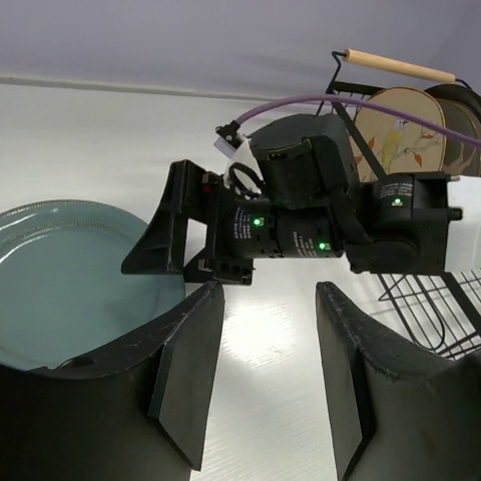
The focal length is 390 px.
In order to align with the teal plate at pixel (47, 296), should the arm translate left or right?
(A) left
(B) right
(A)
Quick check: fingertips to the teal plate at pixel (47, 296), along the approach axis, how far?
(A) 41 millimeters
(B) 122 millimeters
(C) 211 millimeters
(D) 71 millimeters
(B)
